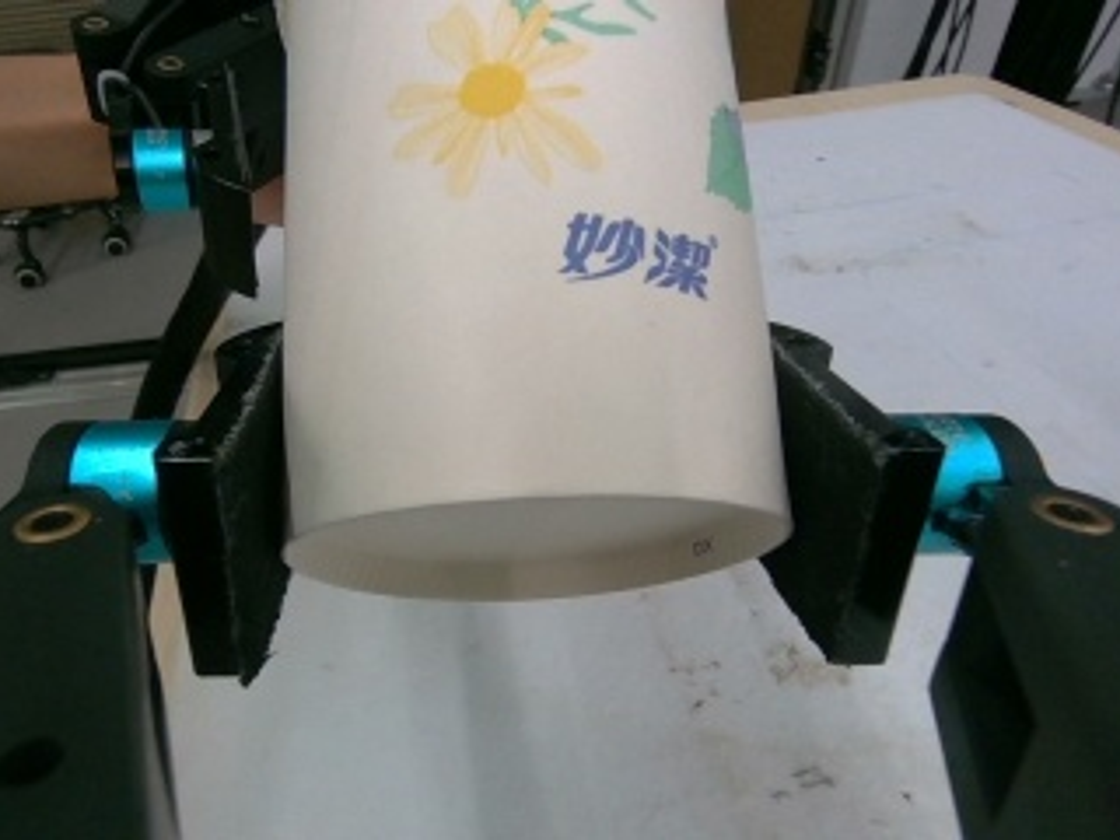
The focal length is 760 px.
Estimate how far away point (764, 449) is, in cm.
8.3
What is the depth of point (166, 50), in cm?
15.4
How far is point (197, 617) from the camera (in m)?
0.081
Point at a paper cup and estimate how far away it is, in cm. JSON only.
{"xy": [533, 428], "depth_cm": 7.1}
